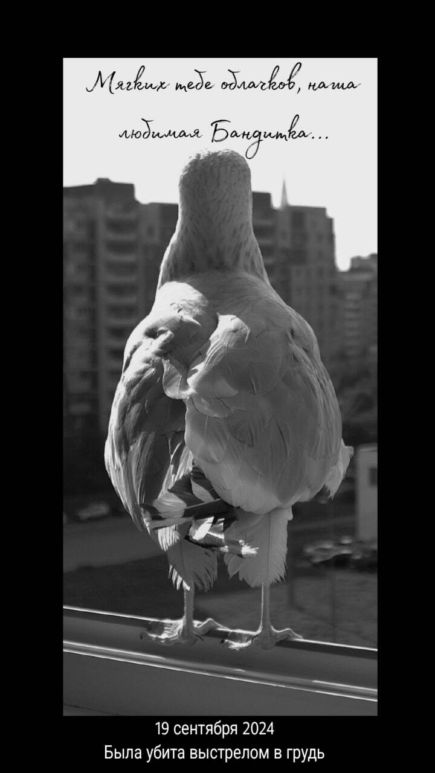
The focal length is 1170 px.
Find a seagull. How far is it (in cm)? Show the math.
Pixel: (220, 405)
Endpoints: (217, 154), (228, 645)
Size in pixels = √((228 − 217)² + (645 − 154)²) = 491 px
Real size ≈ 42.0 cm
Depth = focal length × real size / size in pixels = 1170 × 42.0 / 491 = 100.1 cm
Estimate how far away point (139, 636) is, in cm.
106.2
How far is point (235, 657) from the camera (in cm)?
101.8
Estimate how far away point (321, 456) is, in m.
1.026
